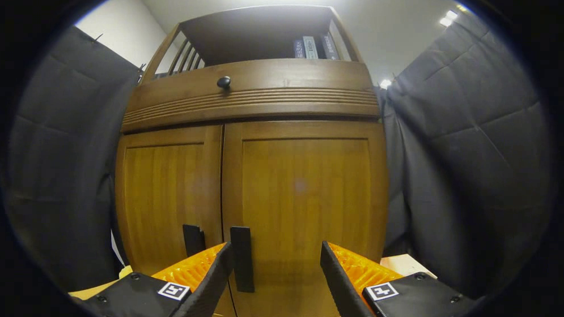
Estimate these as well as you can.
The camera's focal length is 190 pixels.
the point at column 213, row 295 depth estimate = 3.0 in.
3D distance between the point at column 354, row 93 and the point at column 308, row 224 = 10.6 in.
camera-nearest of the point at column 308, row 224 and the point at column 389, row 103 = The point at column 308, row 224.
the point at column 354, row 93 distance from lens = 11.6 in.
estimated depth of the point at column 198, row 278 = 3.1 in.
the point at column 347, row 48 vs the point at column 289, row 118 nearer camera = The point at column 289, row 118.
